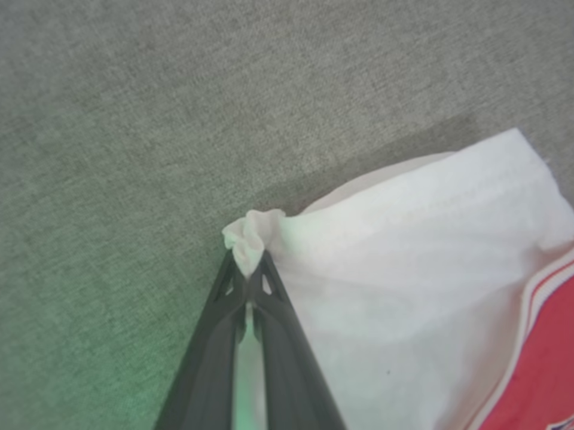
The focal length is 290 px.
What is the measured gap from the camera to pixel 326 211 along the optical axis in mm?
95

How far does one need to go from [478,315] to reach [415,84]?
86 millimetres

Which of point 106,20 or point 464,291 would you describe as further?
point 464,291

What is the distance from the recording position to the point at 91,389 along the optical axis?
0.093 metres

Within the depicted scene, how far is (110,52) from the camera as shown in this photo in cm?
8.0

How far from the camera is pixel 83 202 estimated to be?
0.084 m

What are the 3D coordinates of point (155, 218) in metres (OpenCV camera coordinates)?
(-0.042, 0.001, 0.091)

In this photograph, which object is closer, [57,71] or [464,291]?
[57,71]

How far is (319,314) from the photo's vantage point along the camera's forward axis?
101mm

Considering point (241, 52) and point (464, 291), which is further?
point (464, 291)

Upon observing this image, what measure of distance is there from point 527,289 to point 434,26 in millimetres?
100

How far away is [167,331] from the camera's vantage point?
0.097m

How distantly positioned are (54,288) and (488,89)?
165mm

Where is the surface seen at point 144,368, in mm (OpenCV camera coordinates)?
(-48, 53, 97)

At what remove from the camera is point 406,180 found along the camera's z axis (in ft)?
0.324

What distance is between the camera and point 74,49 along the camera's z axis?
3.02 inches

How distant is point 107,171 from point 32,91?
0.031m

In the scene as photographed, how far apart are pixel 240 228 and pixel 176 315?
3.7 cm

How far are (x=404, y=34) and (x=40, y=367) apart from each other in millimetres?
164

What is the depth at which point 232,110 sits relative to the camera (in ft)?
0.300

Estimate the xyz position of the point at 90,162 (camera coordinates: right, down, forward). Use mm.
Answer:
(-60, -16, 83)
